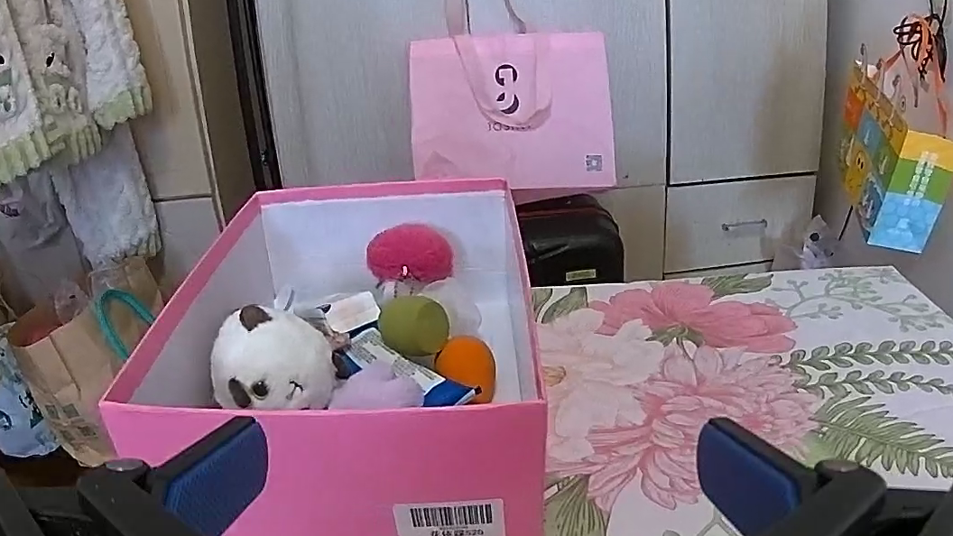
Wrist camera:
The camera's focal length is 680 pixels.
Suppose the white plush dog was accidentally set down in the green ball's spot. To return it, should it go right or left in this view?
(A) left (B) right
A
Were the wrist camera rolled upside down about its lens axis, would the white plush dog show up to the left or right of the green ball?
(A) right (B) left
A
